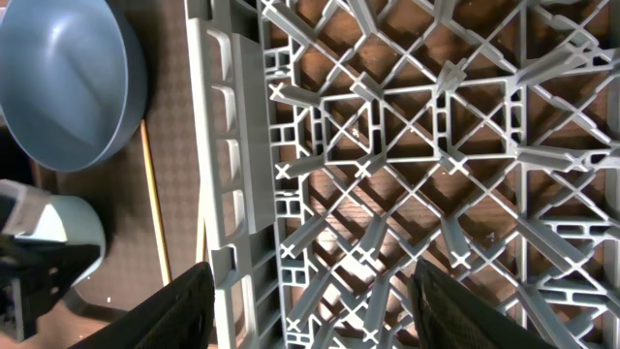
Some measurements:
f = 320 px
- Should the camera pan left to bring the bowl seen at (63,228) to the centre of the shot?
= yes
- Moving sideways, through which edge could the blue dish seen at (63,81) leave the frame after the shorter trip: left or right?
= left
